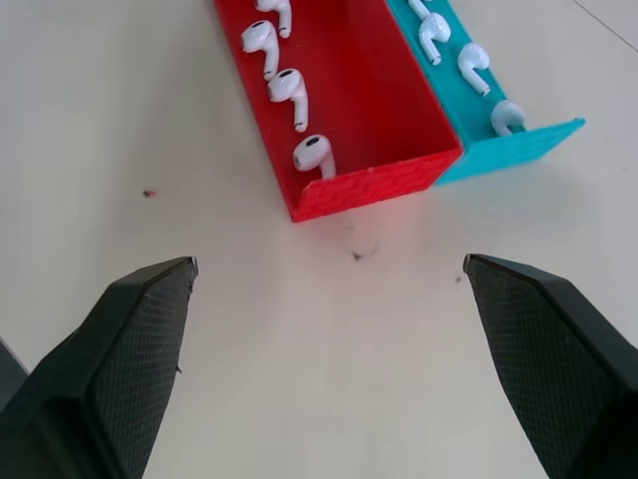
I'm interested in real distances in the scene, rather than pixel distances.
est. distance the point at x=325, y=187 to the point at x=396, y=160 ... 6.2 centimetres
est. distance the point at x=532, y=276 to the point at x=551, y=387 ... 2.1 centimetres
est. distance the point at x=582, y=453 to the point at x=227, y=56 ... 23.0 centimetres
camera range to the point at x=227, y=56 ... 22.2 centimetres
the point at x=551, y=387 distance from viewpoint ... 6.8 centimetres
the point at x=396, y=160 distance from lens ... 21.1 centimetres
